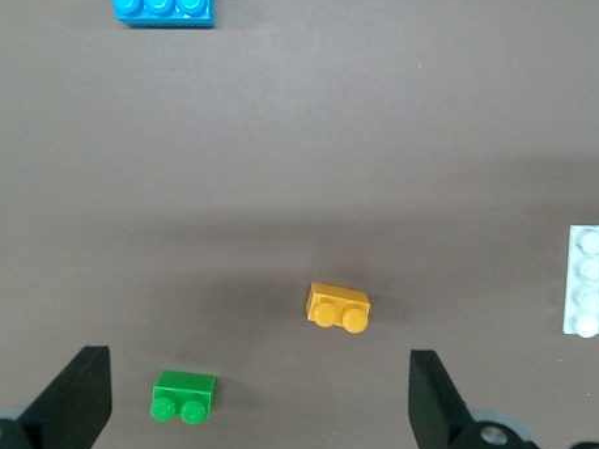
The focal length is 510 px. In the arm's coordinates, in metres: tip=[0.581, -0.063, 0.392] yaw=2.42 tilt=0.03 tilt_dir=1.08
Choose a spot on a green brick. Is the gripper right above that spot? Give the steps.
Green brick: pixel (183, 394)
Going straight down, the gripper lands at: (282, 181)
Offset right in the picture ≈ -0.110 m
Offset up in the picture ≈ -0.220 m
Picture right, in the arm's axes = (cos(yaw), sin(yaw)) = (cos(2.42), sin(2.42)) = (-0.751, 0.661)
Picture up, in the arm's axes = (-sin(yaw), cos(yaw)) = (-0.661, -0.751)
Move = offset right · picture right + offset up · picture up = -0.110 · (-0.751, 0.661) + (-0.220) · (-0.661, -0.751) = (0.228, 0.093) m
Target = tip + move = (0.581, -0.063) + (0.228, 0.093) = (0.809, 0.030) m
Length of the move = √(0.228² + 0.093²) = 0.246 m
Lined up (within 0.02 m)? 0.246 ≥ 0.02, so no
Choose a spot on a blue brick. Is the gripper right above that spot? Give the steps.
Blue brick: pixel (157, 5)
Going straight down, the gripper lands at: (282, 181)
Offset right in the picture ≈ -0.116 m
Offset up in the picture ≈ 0.180 m
Picture right, in the arm's axes = (cos(yaw), sin(yaw)) = (cos(2.42), sin(2.42)) = (-0.751, 0.661)
Picture up, in the arm's axes = (-sin(yaw), cos(yaw)) = (-0.661, -0.751)
Move = offset right · picture right + offset up · picture up = -0.116 · (-0.751, 0.661) + 0.180 · (-0.661, -0.751) = (-0.032, -0.212) m
Target = tip + move = (0.581, -0.063) + (-0.032, -0.212) = (0.549, -0.275) m
Length of the move = √((-0.032)² + (-0.212)²) = 0.214 m
Lined up (within 0.02 m)? 0.214 ≥ 0.02, so no
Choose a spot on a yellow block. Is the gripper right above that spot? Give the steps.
Yellow block: pixel (332, 305)
Going straight down, the gripper lands at: (282, 181)
Offset right in the picture ≈ 0.050 m
Offset up in the picture ≈ -0.126 m
Picture right, in the arm's axes = (cos(yaw), sin(yaw)) = (cos(2.42), sin(2.42)) = (-0.751, 0.661)
Picture up, in the arm's axes = (-sin(yaw), cos(yaw)) = (-0.661, -0.751)
Move = offset right · picture right + offset up · picture up = 0.050 · (-0.751, 0.661) + (-0.126) · (-0.661, -0.751) = (0.046, 0.128) m
Target = tip + move = (0.581, -0.063) + (0.046, 0.128) = (0.627, 0.065) m
Length of the move = √(0.046² + 0.128²) = 0.136 m
Lined up (within 0.02 m)? 0.136 ≥ 0.02, so no
